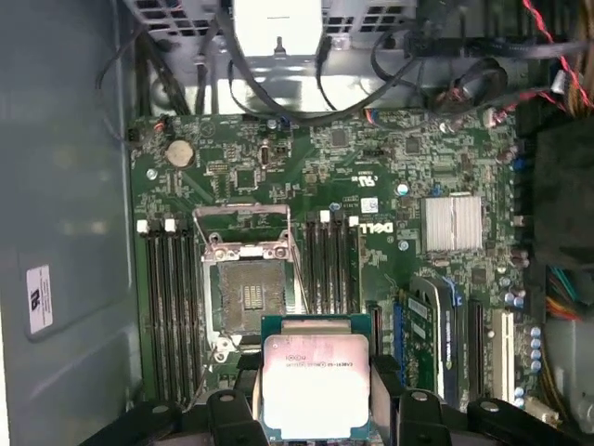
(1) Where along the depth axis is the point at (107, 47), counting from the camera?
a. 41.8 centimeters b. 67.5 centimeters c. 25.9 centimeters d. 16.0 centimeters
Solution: c
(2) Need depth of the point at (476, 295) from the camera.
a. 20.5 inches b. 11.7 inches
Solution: b
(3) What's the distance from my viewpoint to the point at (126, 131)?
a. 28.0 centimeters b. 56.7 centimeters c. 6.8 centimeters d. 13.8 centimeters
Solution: a
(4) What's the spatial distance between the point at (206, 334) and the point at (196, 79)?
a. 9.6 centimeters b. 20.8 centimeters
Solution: b
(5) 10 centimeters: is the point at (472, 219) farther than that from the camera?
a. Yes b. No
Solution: a
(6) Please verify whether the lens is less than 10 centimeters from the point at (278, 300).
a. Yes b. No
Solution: b
